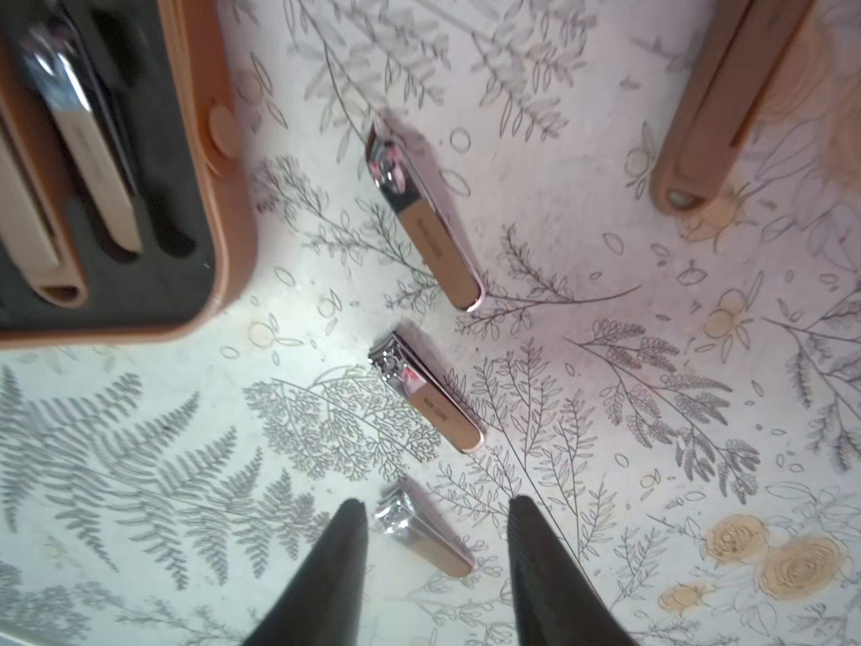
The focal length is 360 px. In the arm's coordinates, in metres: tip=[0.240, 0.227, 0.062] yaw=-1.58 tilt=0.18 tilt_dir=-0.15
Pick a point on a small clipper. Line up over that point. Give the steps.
Small clipper: pixel (406, 375)
Going straight down, the gripper lands at: (434, 429)
Gap right in the picture ≈ -0.009 m
Gap up in the picture ≈ 0.023 m
Picture right, in the arm's axes = (cos(yaw), sin(yaw)) = (cos(-1.58), sin(-1.58)) = (-0.009, -1.000)
Picture up, in the arm's axes = (-sin(yaw), cos(yaw)) = (1.000, -0.009)
Move = gap right × picture right + gap up × picture up = -0.009 × (-0.009, -1.000) + 0.023 × (1.000, -0.009) = (0.023, 0.009) m
Goal = tip + move = (0.240, 0.227) + (0.023, 0.009) = (0.263, 0.236) m
Length of the move = √(0.023² + 0.009²) = 0.025 m
Lined up to begin with (within 0.02 m)? 0.025 ≥ 0.02, so no
